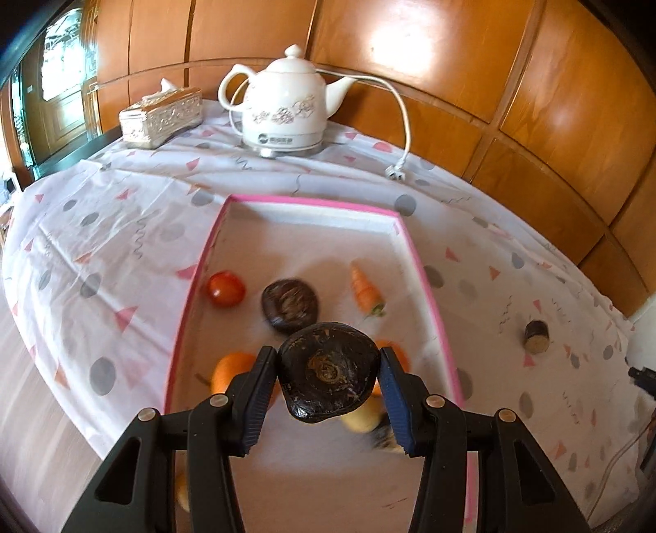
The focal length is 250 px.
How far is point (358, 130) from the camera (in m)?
0.436
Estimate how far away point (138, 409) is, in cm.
12.6
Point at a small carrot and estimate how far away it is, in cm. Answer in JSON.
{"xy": [366, 290], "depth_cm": 20.6}
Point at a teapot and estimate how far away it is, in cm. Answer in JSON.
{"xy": [287, 107], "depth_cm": 30.7}
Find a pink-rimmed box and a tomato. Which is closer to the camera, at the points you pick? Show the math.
Pink-rimmed box: at (404, 238), depth ≈ 24.8 cm
Tomato: at (226, 289), depth ≈ 17.7 cm
Depths: 17.7 < 24.8
Closer to the camera: tomato
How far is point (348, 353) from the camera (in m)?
0.106
